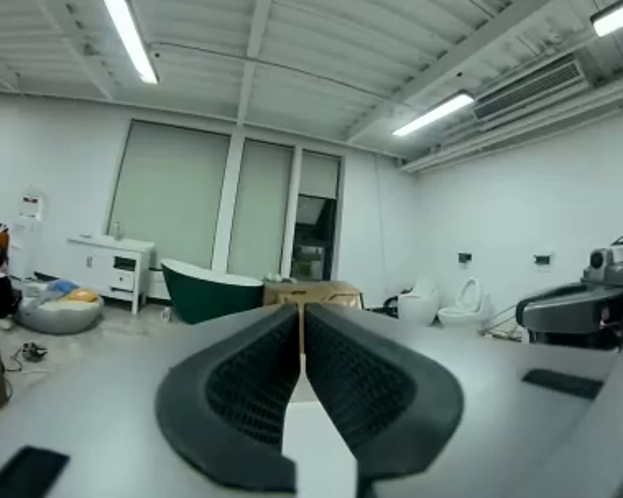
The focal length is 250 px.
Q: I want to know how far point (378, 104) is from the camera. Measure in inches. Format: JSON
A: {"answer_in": 107.3}
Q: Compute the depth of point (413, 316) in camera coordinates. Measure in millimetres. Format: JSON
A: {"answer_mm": 3593}
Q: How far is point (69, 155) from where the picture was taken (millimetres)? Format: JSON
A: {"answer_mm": 2455}
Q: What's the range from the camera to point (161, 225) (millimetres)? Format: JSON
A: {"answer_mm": 3171}
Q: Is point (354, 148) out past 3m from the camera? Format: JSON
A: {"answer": true}
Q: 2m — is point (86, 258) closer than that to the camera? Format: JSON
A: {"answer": false}
